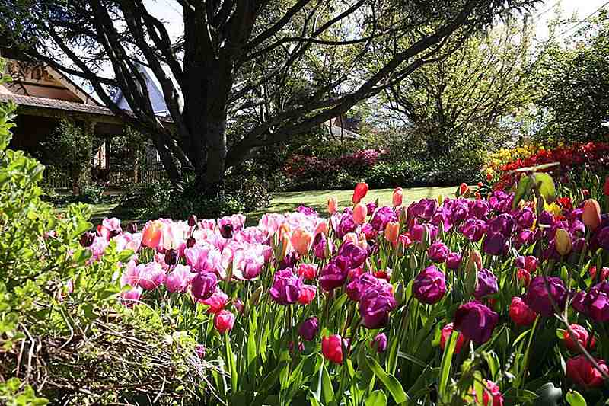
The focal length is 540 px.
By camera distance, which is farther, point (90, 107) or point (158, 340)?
point (90, 107)

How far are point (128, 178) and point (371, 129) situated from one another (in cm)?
1540

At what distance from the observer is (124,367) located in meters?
1.14

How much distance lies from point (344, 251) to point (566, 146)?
972 cm

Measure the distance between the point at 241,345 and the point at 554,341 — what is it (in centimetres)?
94

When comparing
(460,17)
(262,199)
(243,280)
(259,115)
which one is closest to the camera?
(243,280)

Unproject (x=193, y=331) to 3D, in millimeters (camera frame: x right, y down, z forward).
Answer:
(-272, 316, 1319)

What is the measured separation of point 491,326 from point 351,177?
763 inches

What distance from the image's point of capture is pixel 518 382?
128 centimetres

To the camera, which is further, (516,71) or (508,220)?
(516,71)

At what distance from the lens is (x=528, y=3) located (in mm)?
8695

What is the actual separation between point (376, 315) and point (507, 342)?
47 cm

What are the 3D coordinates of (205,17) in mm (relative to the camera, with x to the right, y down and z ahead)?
(-1716, -3196, 9273)

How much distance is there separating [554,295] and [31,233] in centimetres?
115

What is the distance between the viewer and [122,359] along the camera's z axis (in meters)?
1.06

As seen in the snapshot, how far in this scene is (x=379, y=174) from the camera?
781 inches

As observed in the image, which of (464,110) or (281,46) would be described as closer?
(281,46)

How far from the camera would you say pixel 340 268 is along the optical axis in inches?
57.6

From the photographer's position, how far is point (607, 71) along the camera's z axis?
1199 centimetres

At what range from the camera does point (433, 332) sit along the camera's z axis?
5.07 ft

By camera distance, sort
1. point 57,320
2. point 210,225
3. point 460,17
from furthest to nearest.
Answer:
1. point 460,17
2. point 210,225
3. point 57,320

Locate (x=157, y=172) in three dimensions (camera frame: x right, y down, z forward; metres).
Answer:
(-5.63, -1.17, 20.62)

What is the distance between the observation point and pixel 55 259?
1036 millimetres
